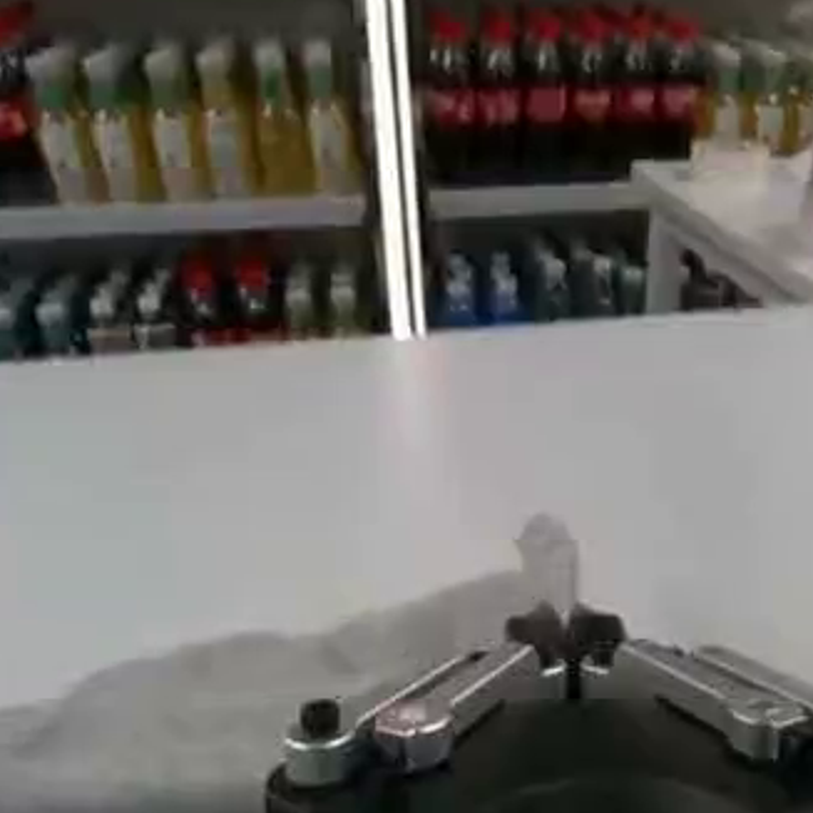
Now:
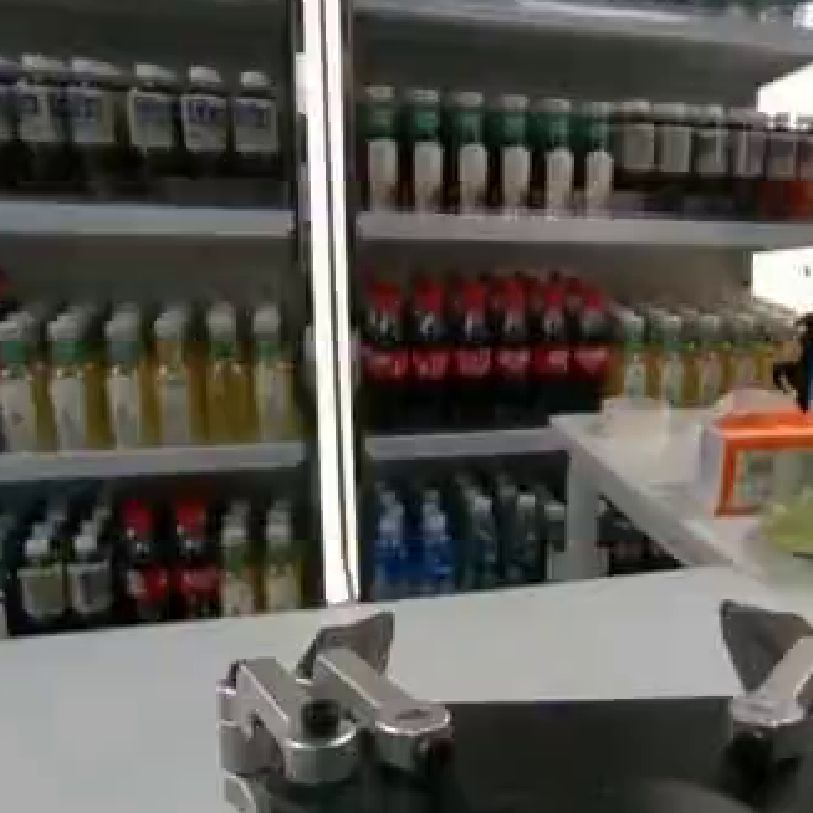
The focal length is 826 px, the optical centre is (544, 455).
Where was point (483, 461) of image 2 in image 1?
[557, 221]
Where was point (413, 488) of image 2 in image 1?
[483, 251]
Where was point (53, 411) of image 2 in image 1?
[100, 159]
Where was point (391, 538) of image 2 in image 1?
[459, 302]
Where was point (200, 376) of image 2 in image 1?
[249, 120]
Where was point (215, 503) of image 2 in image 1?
[277, 264]
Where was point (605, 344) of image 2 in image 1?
[695, 84]
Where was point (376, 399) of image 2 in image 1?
[441, 149]
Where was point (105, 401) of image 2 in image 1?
[153, 148]
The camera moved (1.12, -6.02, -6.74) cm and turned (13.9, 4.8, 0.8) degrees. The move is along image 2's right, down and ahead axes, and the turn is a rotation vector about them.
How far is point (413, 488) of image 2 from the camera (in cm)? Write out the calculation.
Match in image 1: (483, 251)
Lens distortion: small
Corrected for the turn = (483, 251) rotated by (-13.9, -4.8, -0.8) degrees = (414, 456)
Parallax in y = 456 - 488 = -32 px
Pixels from centre = 456 - 455 = 1 px
Depth = (focal length * move down - pixels from centre * move ahead) / parallax = (826 * (-6.02) - 1 * (-6.74)) / (-32) = (-4972.52 - (-6.74)) / (-32) = -4965.78 / (-32) = 155.2 cm
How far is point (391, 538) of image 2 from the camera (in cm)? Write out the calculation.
Match in image 1: (459, 302)
Lens distortion: small
Corrected for the turn = (459, 302) rotated by (-13.9, -4.8, -0.8) degrees = (389, 505)
Parallax in y = 505 - 538 = -33 px
Pixels from centre = 505 - 455 = 50 px
Depth = (focal length * move down - pixels from centre * move ahead) / parallax = (826 * (-6.02) - 50 * (-6.74)) / (-33) = (-4972.52 - (-337)) / (-33) = -4635.52 / (-33) = 140.5 cm
